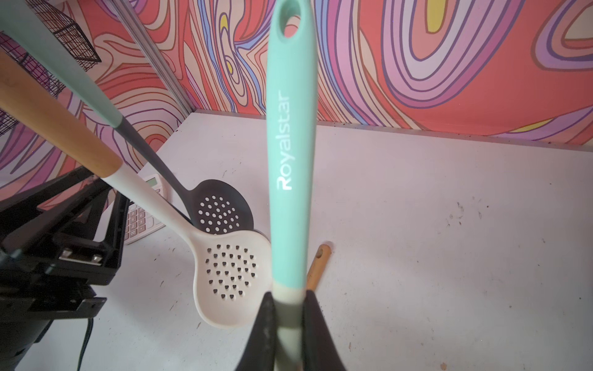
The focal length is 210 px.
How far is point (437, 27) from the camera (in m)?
0.362
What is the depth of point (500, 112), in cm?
41.0
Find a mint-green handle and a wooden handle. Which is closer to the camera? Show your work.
Mint-green handle: at (291, 76), depth: about 6.2 cm
Wooden handle: at (71, 138), depth: about 12.4 cm
Depths: 6.2 < 12.4
Closer: mint-green handle
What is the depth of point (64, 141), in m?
0.122
